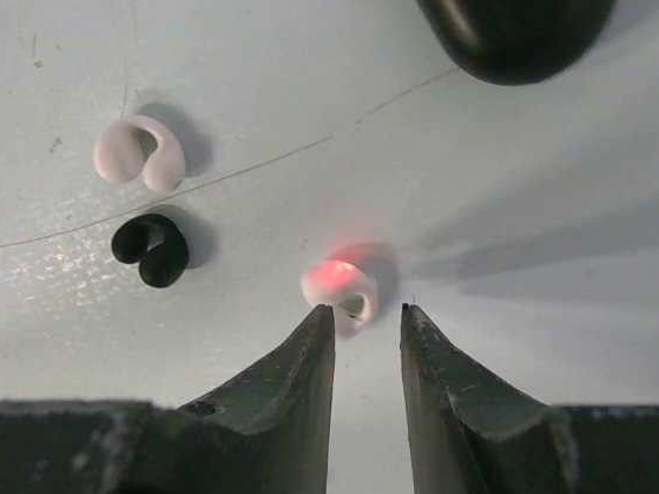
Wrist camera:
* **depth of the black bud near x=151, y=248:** 176 millimeters
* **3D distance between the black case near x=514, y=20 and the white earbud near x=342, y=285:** 89 millimeters
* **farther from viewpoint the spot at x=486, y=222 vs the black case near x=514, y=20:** The spot at x=486, y=222
